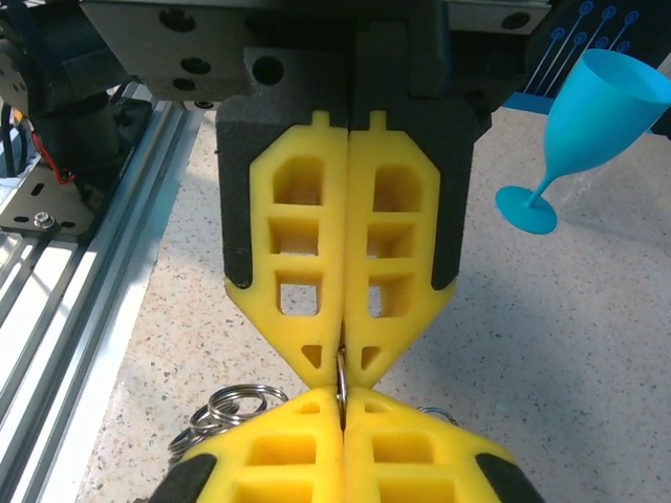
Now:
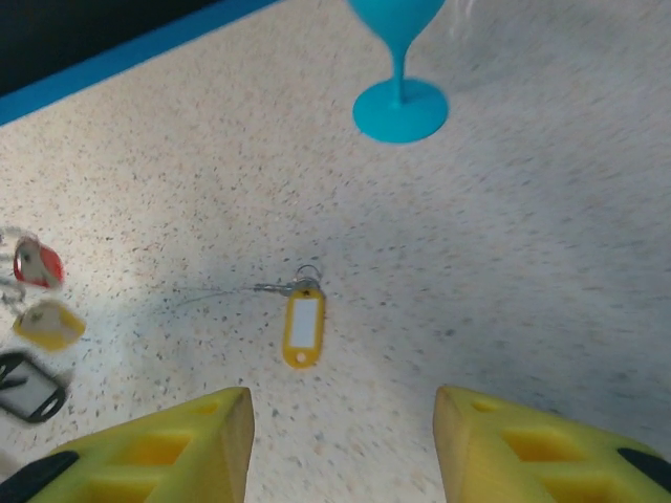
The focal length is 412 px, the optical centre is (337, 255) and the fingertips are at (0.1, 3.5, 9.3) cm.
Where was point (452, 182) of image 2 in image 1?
[537, 266]
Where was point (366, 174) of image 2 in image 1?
[488, 230]
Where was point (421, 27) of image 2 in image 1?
[574, 171]
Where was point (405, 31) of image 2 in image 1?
[562, 166]
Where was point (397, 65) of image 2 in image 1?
[543, 184]
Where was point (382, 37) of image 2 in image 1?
[546, 162]
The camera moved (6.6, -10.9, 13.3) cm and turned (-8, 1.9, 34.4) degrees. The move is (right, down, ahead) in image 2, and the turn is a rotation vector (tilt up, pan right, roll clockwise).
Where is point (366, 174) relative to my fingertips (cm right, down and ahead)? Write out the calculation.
Match in image 1: (488, 230)
Lens distortion: small
Without the rotation = (488, 230) rotated by (8, -1.9, -34.4) degrees = (420, 96)
Shift in y = 96 - 174 = -78 px
Pixels from centre = 96 - 255 = -159 px
Depth = (focal length * move down - pixels from centre * move ahead) / shift = (412 * (-10.9) - (-159) * 13.3) / (-78) = (-4490.8 - (-2114.7)) / (-78) = -2376.1 / (-78) = 30.5 cm
Right of the camera = (x - centre x) * depth / focal length = (366 - 337) * 30.5 / 412 = 2.1 cm
Down from the camera = (y - centre y) * depth / focal length = (174 - 255) * 30.5 / 412 = -6.0 cm
Offset = (right, down, depth) - fingertips = (2.1, -6.0, 30.5) - (0.1, 3.5, 9.3) = (2.0, -9.5, 21.2) cm
Is that point where the fingertips would close? no
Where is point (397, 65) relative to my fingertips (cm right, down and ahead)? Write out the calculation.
Match in image 1: (543, 184)
Lens distortion: small
Without the rotation = (543, 184) rotated by (8, -1.9, -34.4) degrees = (442, 22)
Shift in x = 442 - 397 = 45 px
Pixels from centre = 442 - 337 = 105 px
Depth = (focal length * move right - pixels from centre * move ahead) / shift = (412 * 6.6 - 105 * 13.3) / 45 = (2719.2 - 1396.5) / 45 = 1322.7 / 45 = 29.4 cm
Right of the camera ≈ 4.4 cm
Down from the camera ≈ -13.6 cm
Offset = (right, down, depth) - fingertips = (4.4, -13.6, 29.4) - (0.1, 3.5, 9.3) = (4.3, -17.1, 20.1) cm
Is that point where the fingertips would close? no
